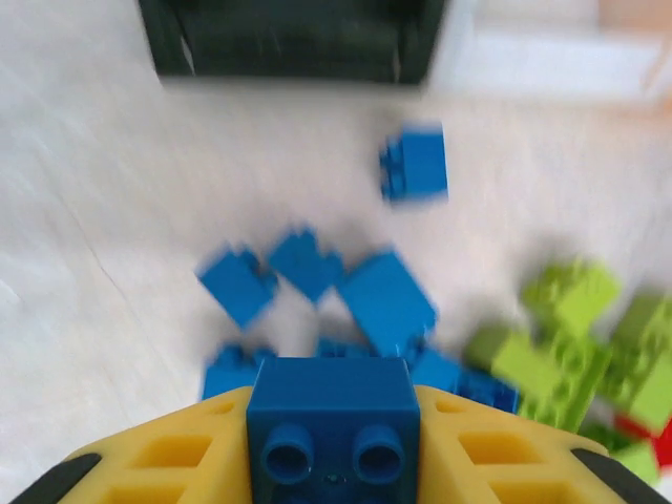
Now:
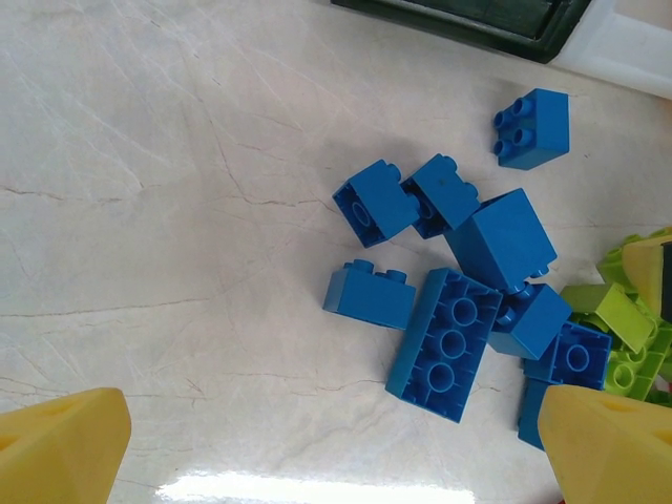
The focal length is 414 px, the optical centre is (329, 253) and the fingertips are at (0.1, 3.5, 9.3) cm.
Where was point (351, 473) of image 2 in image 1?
out of view
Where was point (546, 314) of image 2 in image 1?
[432, 377]
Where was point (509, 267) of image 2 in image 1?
[383, 335]
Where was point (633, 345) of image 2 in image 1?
[541, 395]
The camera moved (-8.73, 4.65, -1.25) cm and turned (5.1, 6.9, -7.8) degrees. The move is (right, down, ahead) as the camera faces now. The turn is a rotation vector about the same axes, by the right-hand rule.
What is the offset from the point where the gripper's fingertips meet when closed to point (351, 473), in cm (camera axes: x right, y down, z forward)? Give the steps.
In image 1: out of view, so can't triangulate
Depth by eye ≈ 19.4 cm
Right of the camera = (x − centre x) × depth ÷ focal length = (351 − 329) × 19.4 ÷ 414 = 1.0 cm
Down from the camera = (y − centre y) × depth ÷ focal length = (473 − 253) × 19.4 ÷ 414 = 10.3 cm
From the fingertips = (right, down, depth) − fingertips = (1.0, 10.3, 19.4) − (0.1, 3.5, 9.3) = (0.9, 6.8, 10.1) cm
Is that point where the fingertips would close? no
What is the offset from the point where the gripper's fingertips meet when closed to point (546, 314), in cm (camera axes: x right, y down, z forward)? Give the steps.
In image 1: (432, 377)
Lens distortion: small
With the camera's turn undone = (432, 377) rotated by (-5.1, -6.9, 7.8) degrees = (363, 425)
Disparity in x = 363 − 546 = -183 px
Pixels from centre = 363 − 329 = 34 px
Depth = (focal length × move right − pixels from centre × move ahead) ÷ disparity = (414 × (-8.73) − 34 × (-1.25)) ÷ (-183) = (-3614.22 − (-42.5)) ÷ (-183) = -3571.72 ÷ (-183) = 19.5 cm
Right of the camera = (x − centre x) × depth ÷ focal length = (546 − 329) × 19.5 ÷ 414 = 10.2 cm
Down from the camera = (y − centre y) × depth ÷ focal length = (314 − 253) × 19.5 ÷ 414 = 2.9 cm
From the fingertips = (right, down, depth) − fingertips = (10.2, 2.9, 19.5) − (0.1, 3.5, 9.3) = (10.1, -0.6, 10.2) cm
Is that point where the fingertips would close? no
